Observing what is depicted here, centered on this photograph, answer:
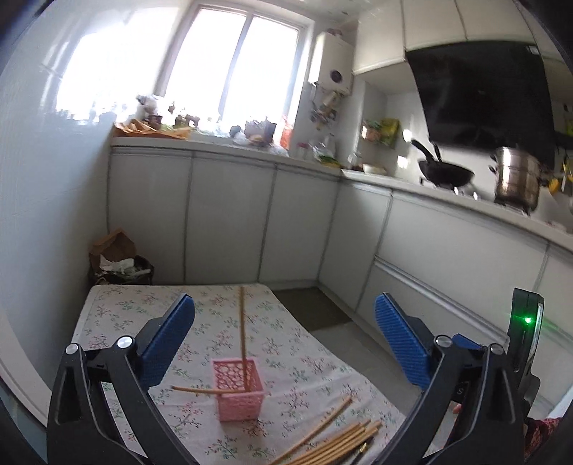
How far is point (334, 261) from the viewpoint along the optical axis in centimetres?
125.7

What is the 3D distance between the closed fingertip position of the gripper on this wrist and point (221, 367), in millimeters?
267

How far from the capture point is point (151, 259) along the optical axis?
0.908 meters

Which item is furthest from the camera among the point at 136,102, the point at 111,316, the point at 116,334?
the point at 136,102

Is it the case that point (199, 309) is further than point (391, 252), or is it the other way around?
point (391, 252)

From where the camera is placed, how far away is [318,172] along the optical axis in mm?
1149

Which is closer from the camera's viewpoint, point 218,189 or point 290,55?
point 218,189

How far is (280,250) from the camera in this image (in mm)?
1206

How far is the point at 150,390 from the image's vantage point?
10.40 inches

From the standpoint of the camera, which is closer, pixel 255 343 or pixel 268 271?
pixel 255 343

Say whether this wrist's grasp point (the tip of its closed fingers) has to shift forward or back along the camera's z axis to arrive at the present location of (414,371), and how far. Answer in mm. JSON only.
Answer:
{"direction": "back", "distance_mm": 65}

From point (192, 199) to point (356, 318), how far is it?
3.316ft

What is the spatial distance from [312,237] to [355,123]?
95.8 cm

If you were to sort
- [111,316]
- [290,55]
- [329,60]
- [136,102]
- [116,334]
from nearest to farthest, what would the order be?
[116,334], [111,316], [136,102], [329,60], [290,55]

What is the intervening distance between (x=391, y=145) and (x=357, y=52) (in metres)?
0.807

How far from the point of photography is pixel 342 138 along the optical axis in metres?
1.606

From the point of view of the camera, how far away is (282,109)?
1587mm

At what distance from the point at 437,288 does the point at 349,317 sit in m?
0.587

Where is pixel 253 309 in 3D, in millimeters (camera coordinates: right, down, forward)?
(-94, 214, 600)

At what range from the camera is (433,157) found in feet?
2.624

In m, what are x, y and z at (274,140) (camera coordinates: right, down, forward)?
(-0.090, -0.708, 1.567)

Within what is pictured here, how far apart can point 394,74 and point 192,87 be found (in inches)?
56.23

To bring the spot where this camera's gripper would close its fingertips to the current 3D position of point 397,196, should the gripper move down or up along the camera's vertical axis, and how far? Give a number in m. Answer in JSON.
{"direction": "up", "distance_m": 0.201}

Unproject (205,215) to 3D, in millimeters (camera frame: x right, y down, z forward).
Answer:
(-372, -88, 967)

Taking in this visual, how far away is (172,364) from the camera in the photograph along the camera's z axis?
343mm

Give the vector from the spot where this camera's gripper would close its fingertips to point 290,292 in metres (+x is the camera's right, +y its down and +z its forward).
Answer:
(0.024, 0.323, 1.189)

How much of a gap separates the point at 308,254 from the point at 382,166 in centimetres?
94.1
